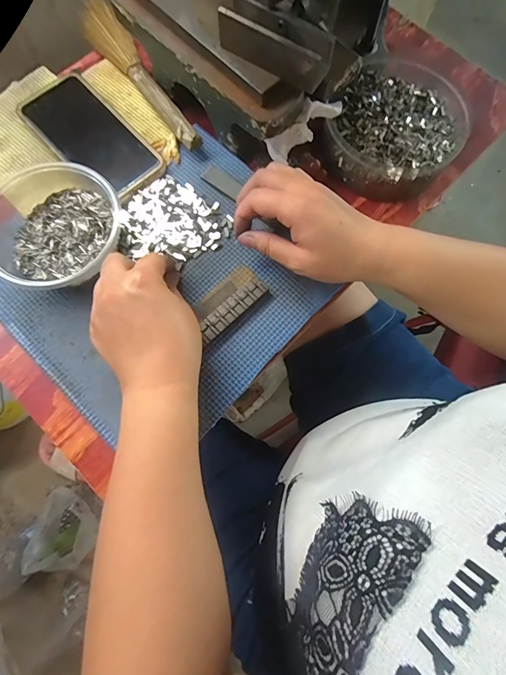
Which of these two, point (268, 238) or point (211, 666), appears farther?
point (268, 238)

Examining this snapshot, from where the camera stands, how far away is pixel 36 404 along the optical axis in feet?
1.02

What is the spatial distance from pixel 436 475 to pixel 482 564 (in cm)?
4.8

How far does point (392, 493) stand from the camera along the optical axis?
0.663 feet

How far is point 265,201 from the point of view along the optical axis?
27.5cm

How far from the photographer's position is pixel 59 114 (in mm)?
365

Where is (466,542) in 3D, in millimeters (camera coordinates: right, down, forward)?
(99, 95, 164)

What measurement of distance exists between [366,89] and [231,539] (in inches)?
19.28

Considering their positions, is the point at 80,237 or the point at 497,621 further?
the point at 80,237

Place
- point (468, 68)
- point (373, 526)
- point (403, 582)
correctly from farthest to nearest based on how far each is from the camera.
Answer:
1. point (468, 68)
2. point (373, 526)
3. point (403, 582)

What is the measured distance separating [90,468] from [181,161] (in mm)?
305

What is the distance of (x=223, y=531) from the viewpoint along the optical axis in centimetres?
38.4

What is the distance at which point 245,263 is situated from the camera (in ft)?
1.11

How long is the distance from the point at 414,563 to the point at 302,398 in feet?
1.22

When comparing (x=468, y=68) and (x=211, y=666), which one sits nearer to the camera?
(x=211, y=666)

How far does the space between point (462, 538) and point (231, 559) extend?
0.28 metres

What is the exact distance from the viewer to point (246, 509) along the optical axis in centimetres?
40.4

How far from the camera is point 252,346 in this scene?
1.056 feet

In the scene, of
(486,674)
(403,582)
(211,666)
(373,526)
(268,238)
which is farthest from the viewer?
(268,238)

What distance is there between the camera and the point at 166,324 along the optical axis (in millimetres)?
250

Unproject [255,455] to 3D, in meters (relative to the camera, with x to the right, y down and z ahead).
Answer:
(0.003, 0.151, 0.452)

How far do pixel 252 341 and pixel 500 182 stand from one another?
4.722 ft

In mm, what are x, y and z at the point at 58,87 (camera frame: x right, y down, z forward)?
(-204, -262, 372)
